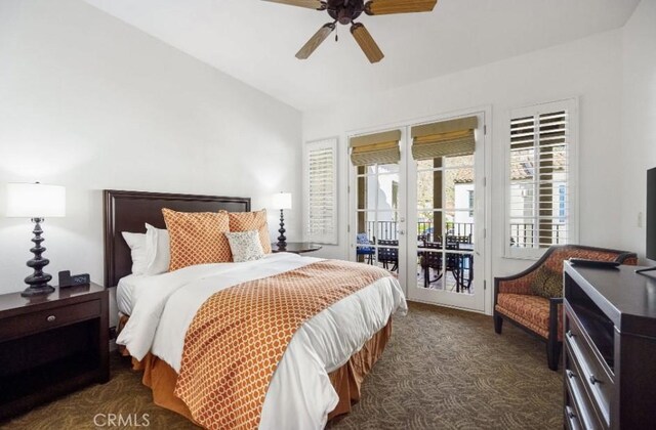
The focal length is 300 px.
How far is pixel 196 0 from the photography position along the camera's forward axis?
2.33 m

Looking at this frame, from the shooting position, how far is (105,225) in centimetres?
246

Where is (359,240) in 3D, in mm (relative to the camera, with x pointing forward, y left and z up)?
(4262, -450, -361)

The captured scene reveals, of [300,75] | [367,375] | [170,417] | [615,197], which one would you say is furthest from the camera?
[300,75]

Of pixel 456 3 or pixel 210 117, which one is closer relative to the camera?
pixel 456 3

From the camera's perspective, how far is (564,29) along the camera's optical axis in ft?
8.77

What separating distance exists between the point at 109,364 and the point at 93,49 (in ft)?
8.04

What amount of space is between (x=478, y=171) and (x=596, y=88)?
1213 mm

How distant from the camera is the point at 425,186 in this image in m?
3.74

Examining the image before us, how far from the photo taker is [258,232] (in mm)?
3020

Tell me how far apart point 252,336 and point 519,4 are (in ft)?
10.0

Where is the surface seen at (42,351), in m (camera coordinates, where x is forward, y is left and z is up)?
(2.07, 1.99, -0.96)

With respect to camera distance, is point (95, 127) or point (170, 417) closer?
point (170, 417)

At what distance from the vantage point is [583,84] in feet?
9.27

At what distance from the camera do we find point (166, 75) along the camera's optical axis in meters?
2.92

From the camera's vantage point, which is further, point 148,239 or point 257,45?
point 257,45

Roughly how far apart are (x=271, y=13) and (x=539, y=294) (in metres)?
3.38

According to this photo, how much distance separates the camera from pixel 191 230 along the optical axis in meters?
2.47

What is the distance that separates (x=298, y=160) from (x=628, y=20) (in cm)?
377

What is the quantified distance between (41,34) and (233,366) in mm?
2724

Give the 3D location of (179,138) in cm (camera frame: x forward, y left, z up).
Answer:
(303, 152, 78)

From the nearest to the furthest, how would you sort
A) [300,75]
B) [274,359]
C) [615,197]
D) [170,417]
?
[274,359] < [170,417] < [615,197] < [300,75]

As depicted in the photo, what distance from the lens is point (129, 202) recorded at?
258 cm
